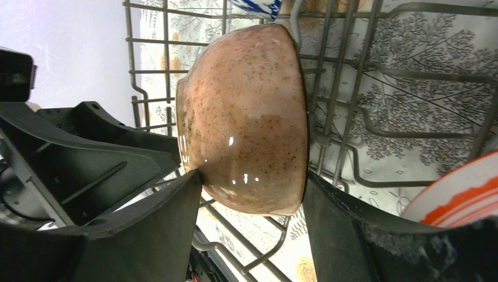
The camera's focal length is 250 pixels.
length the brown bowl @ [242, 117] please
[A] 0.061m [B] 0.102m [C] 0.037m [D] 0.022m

[B] 0.102m

